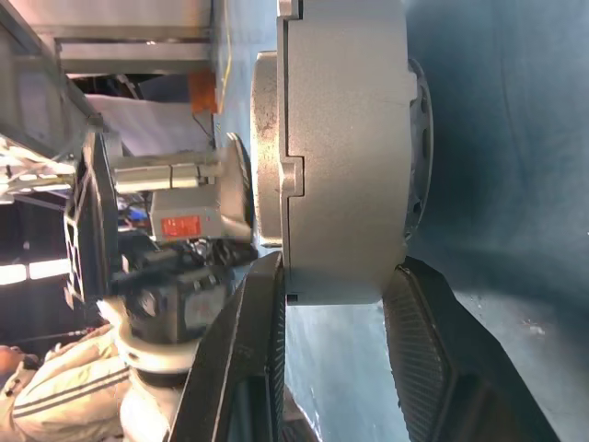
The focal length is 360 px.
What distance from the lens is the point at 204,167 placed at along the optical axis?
0.778 m

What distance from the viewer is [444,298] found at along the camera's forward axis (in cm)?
7.0

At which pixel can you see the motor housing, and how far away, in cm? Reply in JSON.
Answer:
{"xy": [350, 139], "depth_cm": 7.3}

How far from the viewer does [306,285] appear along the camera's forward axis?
8.6cm

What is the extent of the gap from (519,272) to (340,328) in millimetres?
130

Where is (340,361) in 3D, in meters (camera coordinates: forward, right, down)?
(0.215, 0.030, 0.083)

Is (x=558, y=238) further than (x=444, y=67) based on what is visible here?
No

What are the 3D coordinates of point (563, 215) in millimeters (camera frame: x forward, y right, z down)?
(79, 60, -1)

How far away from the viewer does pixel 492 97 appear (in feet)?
0.308

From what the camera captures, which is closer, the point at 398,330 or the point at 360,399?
the point at 398,330

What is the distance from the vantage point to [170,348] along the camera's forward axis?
19.7 cm

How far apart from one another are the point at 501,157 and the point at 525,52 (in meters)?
0.025

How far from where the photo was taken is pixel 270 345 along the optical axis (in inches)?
2.53

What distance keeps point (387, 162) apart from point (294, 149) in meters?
0.019

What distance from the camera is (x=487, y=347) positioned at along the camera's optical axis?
62mm

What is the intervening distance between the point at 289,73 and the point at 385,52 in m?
0.020

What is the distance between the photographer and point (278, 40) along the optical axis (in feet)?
0.252

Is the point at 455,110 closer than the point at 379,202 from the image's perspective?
No
